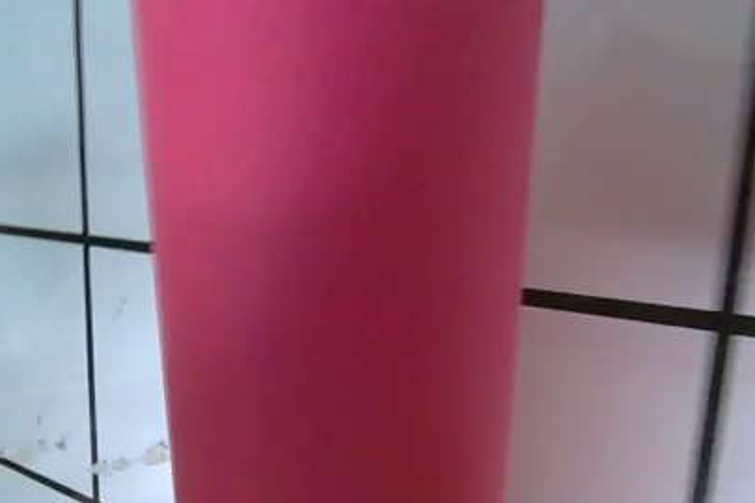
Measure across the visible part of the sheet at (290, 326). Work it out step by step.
Actual span ≈ 3.5 cm
Opposite edges: (161, 326), (515, 326)
Apparent span = 515 - 161 = 354 px
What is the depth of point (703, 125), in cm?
13.7
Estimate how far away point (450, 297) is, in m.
0.07
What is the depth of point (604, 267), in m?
0.15
